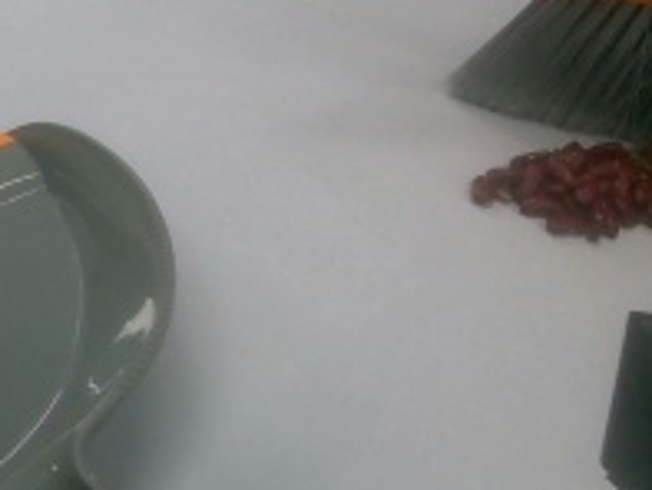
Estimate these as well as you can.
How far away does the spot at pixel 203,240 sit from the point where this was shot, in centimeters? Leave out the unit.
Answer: 23.4
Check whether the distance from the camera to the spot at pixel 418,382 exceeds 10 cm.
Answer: yep
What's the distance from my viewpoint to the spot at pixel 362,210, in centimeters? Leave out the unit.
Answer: 26.5
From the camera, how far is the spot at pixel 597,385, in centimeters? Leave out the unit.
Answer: 22.2
